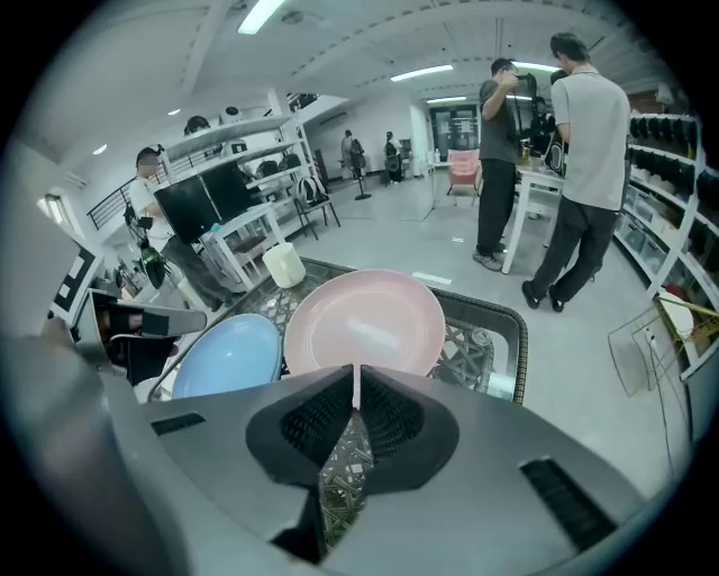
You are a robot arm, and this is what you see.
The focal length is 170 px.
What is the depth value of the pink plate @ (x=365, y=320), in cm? 28.5 cm.
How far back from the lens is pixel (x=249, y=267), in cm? 207.3 cm.
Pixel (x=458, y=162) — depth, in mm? 2476 mm.
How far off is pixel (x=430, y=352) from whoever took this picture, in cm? 19.5 cm.
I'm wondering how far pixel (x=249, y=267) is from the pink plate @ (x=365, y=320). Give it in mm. 2362 mm.
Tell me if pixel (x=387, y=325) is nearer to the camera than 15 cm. Nope.
